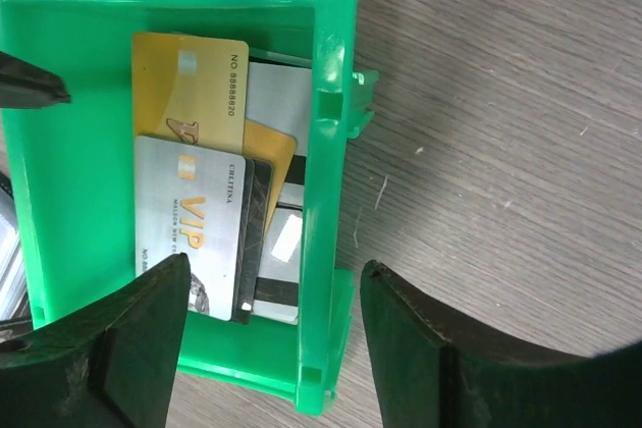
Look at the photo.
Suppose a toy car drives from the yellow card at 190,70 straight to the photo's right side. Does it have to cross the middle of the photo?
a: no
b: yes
b: yes

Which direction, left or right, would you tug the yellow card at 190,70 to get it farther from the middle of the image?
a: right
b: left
b: left

